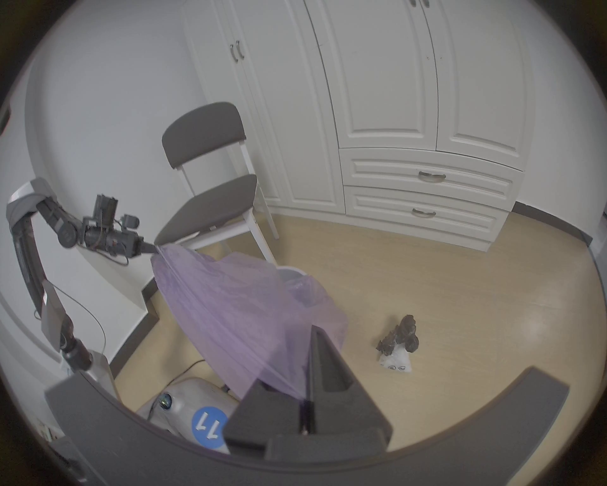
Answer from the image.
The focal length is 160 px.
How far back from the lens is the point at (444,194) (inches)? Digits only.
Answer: 21.1
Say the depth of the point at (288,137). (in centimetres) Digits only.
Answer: 73.2
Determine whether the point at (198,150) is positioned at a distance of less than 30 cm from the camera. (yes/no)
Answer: No.
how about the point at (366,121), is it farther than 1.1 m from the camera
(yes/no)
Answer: No.
